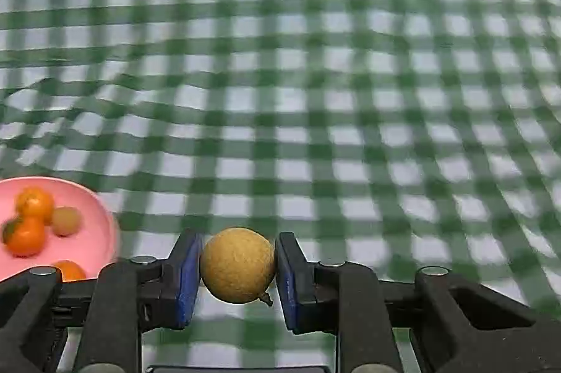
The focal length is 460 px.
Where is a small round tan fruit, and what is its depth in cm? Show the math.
Position in the image: (239, 265)
Endpoints: (237, 227), (237, 304)
Span in pixels = 304 − 227 = 77 px
Physical span ≈ 2.2 cm
Distance = focal length × physical span / span in pixels = 460 × 2.2 / 77 = 13.1 cm
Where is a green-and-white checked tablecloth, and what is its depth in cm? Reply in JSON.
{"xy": [368, 29], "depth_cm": 58.4}
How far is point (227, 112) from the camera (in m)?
0.56
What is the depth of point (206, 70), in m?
0.59
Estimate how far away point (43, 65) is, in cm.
61.7
